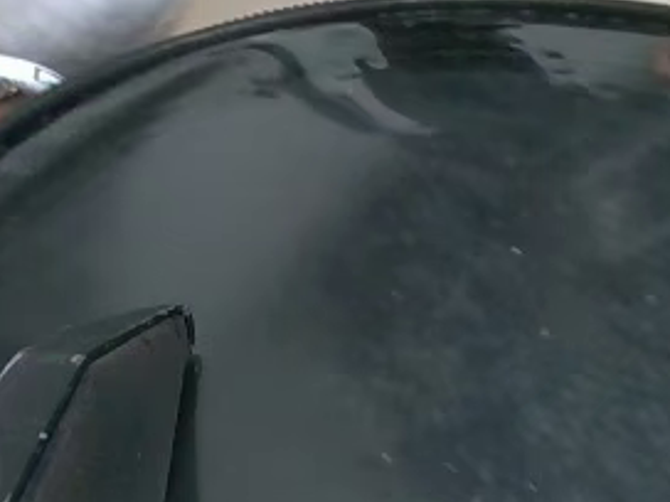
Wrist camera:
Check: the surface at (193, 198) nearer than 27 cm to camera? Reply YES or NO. YES
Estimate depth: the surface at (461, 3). I'd estimate 14.0 cm.
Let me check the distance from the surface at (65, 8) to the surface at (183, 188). The distance is about 4.6 cm.
